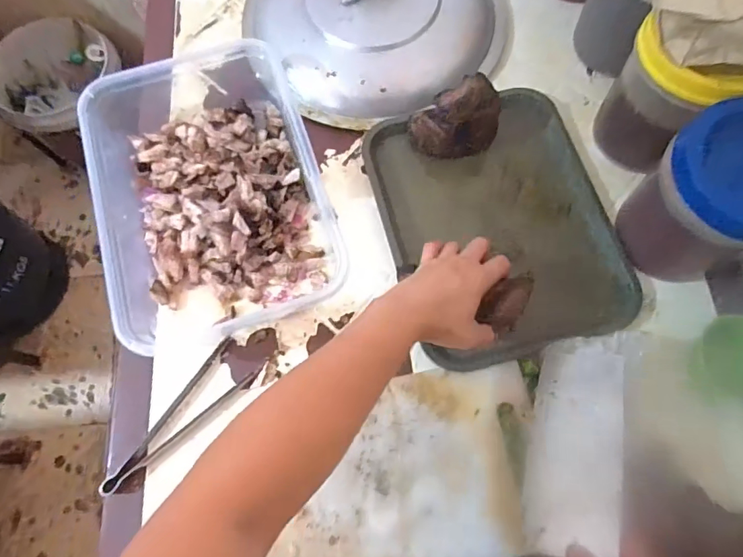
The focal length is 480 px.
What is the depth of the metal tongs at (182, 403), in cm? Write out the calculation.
Opposite edges: (232, 339), (101, 496)
Physical size ≈ 23.1 cm
Apparent size = √((232 - 101)² + (496 - 339)²) = 204 px
Depth = focal length × physical size / apparent size = 480 × 23.1 / 204 = 54.4 cm
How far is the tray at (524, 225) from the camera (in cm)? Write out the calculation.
Opposite edges: (502, 90), (579, 337)
Physical size ≈ 31.3 cm
Apparent size = √((579 - 502)² + (337 - 90)²) = 259 px
Depth = focal length × physical size / apparent size = 480 × 31.3 / 259 = 58.0 cm
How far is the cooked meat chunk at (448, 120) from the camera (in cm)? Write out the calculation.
Opposite edges: (409, 118), (499, 118)
Physical size ≈ 11.1 cm
Apparent size = 499 - 409 = 90 px
Depth = focal length × physical size / apparent size = 480 × 11.1 / 90 = 59.2 cm
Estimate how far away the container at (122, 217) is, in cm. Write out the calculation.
Opposite edges: (167, 58), (242, 330)
Physical size ≈ 34.5 cm
Apparent size = √((242 - 167)² + (330 - 58)²) = 282 px
Depth = focal length × physical size / apparent size = 480 × 34.5 / 282 = 58.7 cm
